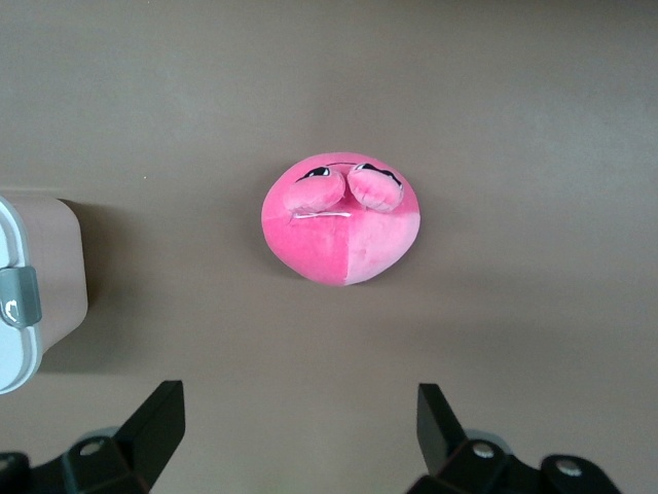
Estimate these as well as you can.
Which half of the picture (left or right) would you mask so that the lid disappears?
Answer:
Left.
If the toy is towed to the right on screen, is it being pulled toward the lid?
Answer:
No.
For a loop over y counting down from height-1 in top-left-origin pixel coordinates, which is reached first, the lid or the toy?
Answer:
The lid.
